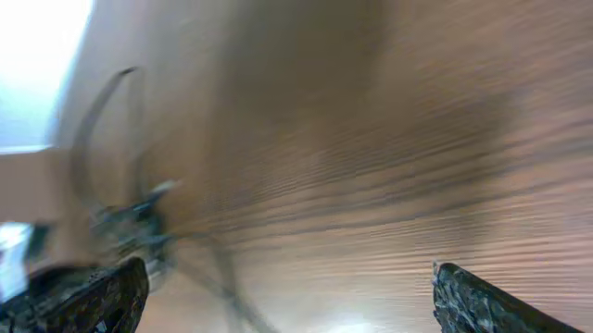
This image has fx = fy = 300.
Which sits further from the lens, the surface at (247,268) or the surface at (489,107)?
The surface at (247,268) is further.
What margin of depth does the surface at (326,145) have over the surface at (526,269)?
6.3 cm farther.
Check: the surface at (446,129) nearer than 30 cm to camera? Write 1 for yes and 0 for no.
1
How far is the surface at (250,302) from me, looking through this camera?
It's 25.9 cm away.
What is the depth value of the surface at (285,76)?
Approximately 20.0 cm.
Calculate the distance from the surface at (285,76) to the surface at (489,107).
roughly 12.1 cm
